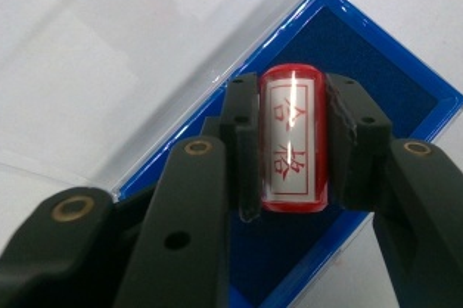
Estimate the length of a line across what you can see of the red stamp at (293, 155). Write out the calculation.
Actual size ≈ 4.8 cm
Edges: (292, 63), (294, 211)
Apparent size = √((294 − 292)² + (211 − 63)²) = 148 px
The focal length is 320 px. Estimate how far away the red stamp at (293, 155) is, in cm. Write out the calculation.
Distance from the camera = focal length × actual size ÷ apparent size = 320 × 4.8 ÷ 148 = 10.4 cm
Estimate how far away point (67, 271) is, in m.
0.048
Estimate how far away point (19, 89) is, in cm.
15.7
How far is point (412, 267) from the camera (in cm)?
6.7
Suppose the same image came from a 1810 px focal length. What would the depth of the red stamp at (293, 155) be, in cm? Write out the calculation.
Distance from the camera = focal length × actual size ÷ apparent size = 1810 × 4.8 ÷ 148 = 58.7 cm
